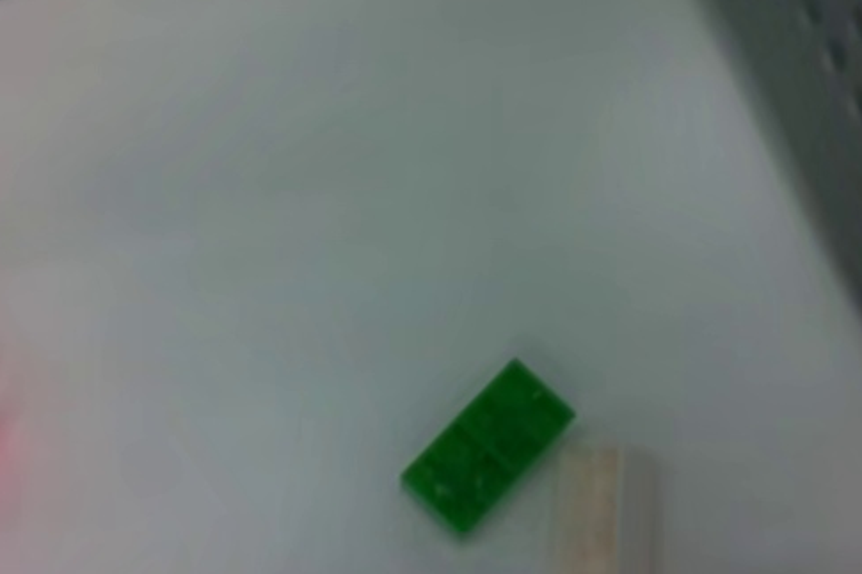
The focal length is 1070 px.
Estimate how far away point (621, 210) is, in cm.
22.5
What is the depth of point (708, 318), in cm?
21.9
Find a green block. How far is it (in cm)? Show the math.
Location: (493, 443)
Opposite edges: (430, 509), (547, 387)
Span in pixels = sqrt((547 - 430)^2 + (509 - 387)^2) = 169 px
Physical span: about 3.2 cm
Depth = focal length * physical span / span in pixels = 1070 * 3.2 / 169 = 20.3 cm
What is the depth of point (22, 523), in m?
0.199
